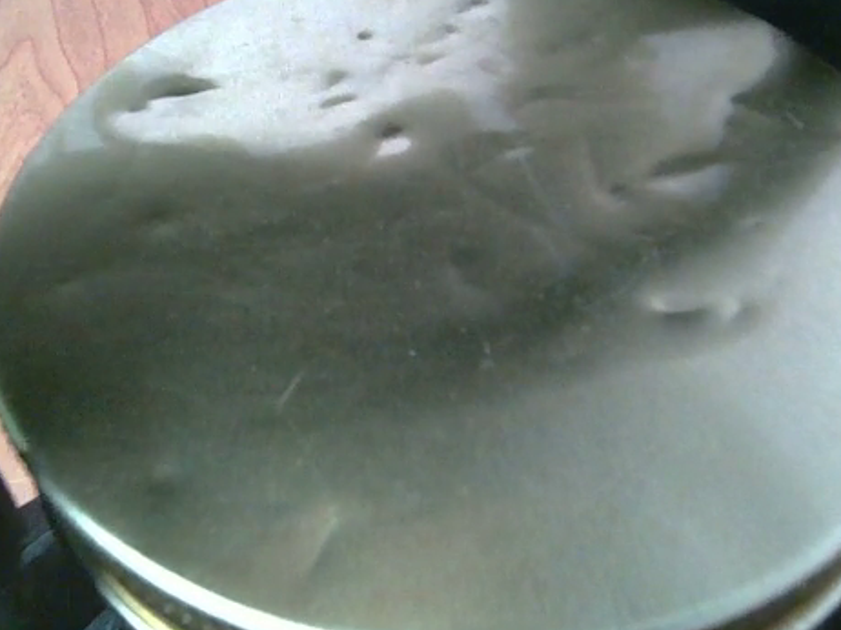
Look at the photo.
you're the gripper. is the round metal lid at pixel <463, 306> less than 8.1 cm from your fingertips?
yes
